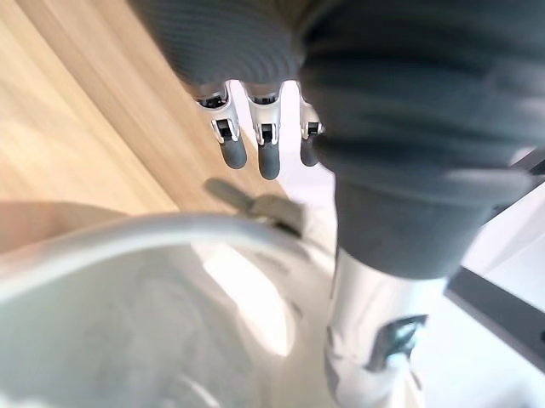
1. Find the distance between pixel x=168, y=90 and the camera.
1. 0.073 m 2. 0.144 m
2. 0.144 m
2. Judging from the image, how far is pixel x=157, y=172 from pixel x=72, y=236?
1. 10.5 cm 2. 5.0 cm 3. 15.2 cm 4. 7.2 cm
4. 7.2 cm
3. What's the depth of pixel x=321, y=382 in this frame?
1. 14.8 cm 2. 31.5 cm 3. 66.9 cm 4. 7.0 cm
1. 14.8 cm
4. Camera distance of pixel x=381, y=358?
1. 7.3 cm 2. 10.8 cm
1. 7.3 cm
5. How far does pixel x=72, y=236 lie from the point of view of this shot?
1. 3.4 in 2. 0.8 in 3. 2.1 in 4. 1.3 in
1. 3.4 in
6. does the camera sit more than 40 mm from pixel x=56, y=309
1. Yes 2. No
1. Yes
